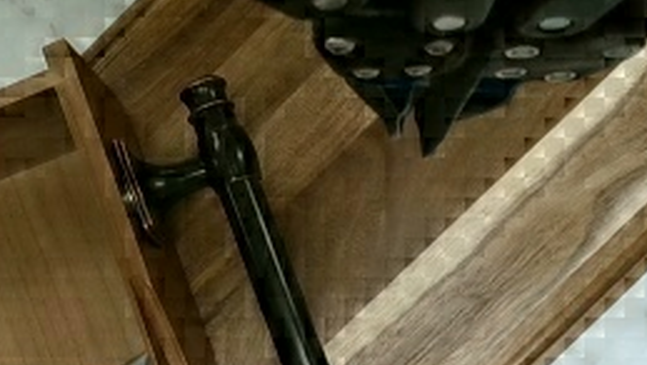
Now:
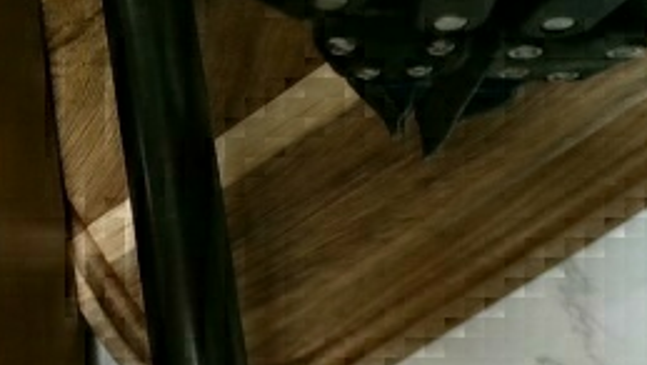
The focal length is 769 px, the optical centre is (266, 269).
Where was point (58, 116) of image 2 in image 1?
[216, 360]
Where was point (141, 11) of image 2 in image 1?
[293, 336]
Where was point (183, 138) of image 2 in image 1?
out of view
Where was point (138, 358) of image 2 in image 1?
out of view
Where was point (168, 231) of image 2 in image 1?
out of view
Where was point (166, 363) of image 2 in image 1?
out of view
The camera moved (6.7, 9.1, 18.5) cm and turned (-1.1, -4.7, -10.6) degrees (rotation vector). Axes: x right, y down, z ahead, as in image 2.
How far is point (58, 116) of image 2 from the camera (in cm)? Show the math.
In image 1: (216, 360)
Lens distortion: small
Corrected for the turn = (216, 360) rotated by (1.1, 4.7, 10.6) degrees = (264, 340)
Shift in y = 340 - 116 = 224 px
Pixels from centre = 340 - 269 = 71 px
Depth = (focal length * move down - pixels from centre * move ahead) / shift = (769 * 9.1 - 71 * 18.5) / 224 = (6997.9 - 1313.5) / 224 = 5684.4 / 224 = 25.4 cm
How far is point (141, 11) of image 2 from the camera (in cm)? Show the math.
In image 1: (293, 336)
Lens distortion: small
Corrected for the turn = (293, 336) rotated by (1.1, 4.7, 10.6) degrees = (345, 331)
Shift in y = 331 - 11 = 320 px
Pixels from centre = 331 - 269 = 62 px
Depth = (focal length * move down - pixels from centre * move ahead) / shift = (769 * 9.1 - 62 * 18.5) / 320 = (6997.9 - 1147) / 320 = 5850.9 / 320 = 18.3 cm
